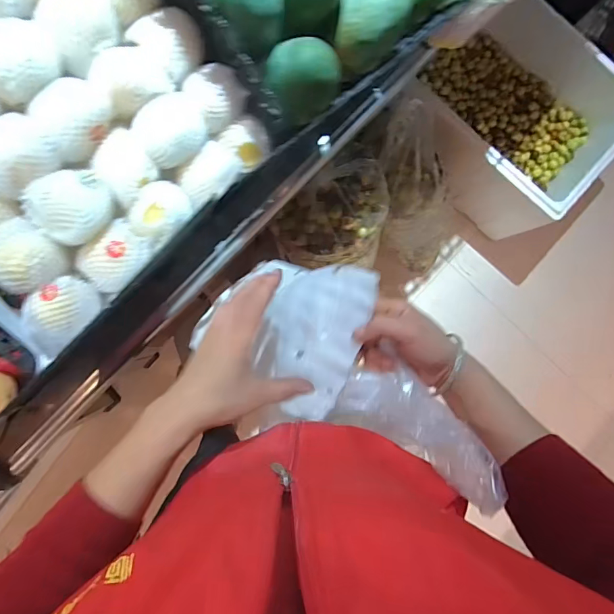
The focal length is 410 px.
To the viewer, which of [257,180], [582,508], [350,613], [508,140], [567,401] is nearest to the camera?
[350,613]

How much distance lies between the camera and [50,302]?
1.462 ft

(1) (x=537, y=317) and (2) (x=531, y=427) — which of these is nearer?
(2) (x=531, y=427)

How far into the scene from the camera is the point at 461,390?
0.395m

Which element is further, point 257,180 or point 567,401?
point 567,401

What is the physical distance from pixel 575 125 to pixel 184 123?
129.7 centimetres

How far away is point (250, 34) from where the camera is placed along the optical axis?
0.424 m

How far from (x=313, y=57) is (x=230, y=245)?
0.856 ft

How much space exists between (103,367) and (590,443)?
4.997 feet

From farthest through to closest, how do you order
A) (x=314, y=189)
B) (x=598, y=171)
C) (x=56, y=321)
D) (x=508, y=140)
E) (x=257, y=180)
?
(x=508, y=140) → (x=598, y=171) → (x=314, y=189) → (x=257, y=180) → (x=56, y=321)

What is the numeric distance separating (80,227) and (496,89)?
1289 millimetres

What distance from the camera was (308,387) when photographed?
0.365m

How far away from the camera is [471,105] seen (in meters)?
1.259

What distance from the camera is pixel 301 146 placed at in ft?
1.904

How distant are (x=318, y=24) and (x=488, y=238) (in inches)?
43.71

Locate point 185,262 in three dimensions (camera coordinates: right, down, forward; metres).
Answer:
(-0.175, -0.063, 0.570)

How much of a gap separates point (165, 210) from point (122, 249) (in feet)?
0.226

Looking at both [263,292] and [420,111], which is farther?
[420,111]

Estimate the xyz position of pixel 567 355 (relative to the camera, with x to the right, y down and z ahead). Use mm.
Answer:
(888, 167, 1499)

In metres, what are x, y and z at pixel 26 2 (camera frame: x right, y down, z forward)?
(-0.281, -0.304, 0.386)

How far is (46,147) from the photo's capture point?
416 mm

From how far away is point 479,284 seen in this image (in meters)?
1.498

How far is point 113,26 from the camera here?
0.428 meters
